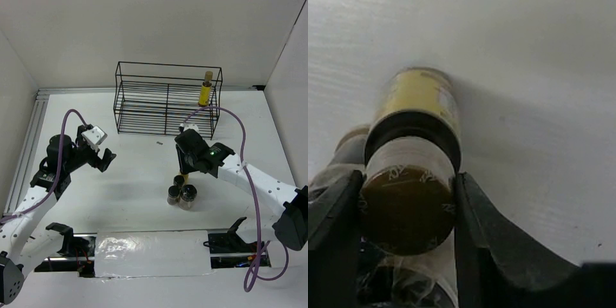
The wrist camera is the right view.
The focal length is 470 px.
**Question:** camera to the point at (x=473, y=196) distance pls
**Answer:** about 128 millimetres

**Question:** Give me the range from the camera to the point at (x=402, y=198).
**Answer:** about 136 millimetres

**Question:** Compute the norm of the vector from the point at (x=323, y=68) to the point at (x=391, y=11).
**Answer:** about 51 millimetres

